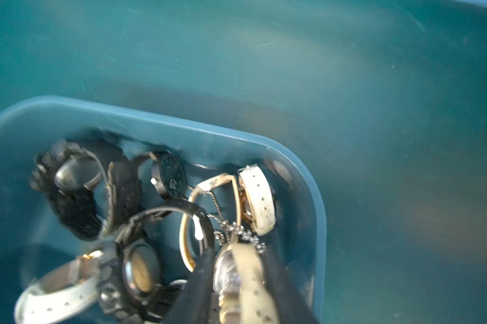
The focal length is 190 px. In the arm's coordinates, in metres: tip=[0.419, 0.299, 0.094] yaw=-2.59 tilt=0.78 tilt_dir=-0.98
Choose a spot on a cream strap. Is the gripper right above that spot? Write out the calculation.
Cream strap: at (222, 179)
Spot straight below the gripper: (234, 264)
Error right in the picture ~ -0.011 m
Error up in the picture ~ 0.050 m
Picture right, in the arm's axes = (cos(yaw), sin(yaw)) = (cos(-2.59), sin(-2.59)) = (-0.852, -0.524)
Picture up, in the arm's axes = (-sin(yaw), cos(yaw)) = (0.524, -0.852)
Move = error right * picture right + error up * picture up = -0.011 * (-0.852, -0.524) + 0.050 * (0.524, -0.852) = (0.036, -0.037) m
Target = tip + move = (0.419, 0.299) + (0.036, -0.037) = (0.455, 0.262) m
Distance to move = sqrt(0.036**2 + (-0.037)**2) = 0.052 m
Lined up (within 0.02 m)? 0.052 >= 0.02, so no
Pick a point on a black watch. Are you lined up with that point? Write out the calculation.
Black watch: at (78, 163)
Spot straight below the gripper: (234, 264)
Error right in the picture ~ -0.128 m
Error up in the picture ~ 0.061 m
Picture right, in the arm's axes = (cos(yaw), sin(yaw)) = (cos(-2.59), sin(-2.59)) = (-0.852, -0.524)
Picture up, in the arm's axes = (-sin(yaw), cos(yaw)) = (0.524, -0.852)
Move = error right * picture right + error up * picture up = -0.128 * (-0.852, -0.524) + 0.061 * (0.524, -0.852) = (0.141, 0.015) m
Target = tip + move = (0.419, 0.299) + (0.141, 0.015) = (0.560, 0.314) m
Distance to move = sqrt(0.141**2 + 0.015**2) = 0.142 m
Lined up (within 0.02 m)? 0.142 >= 0.02, so no
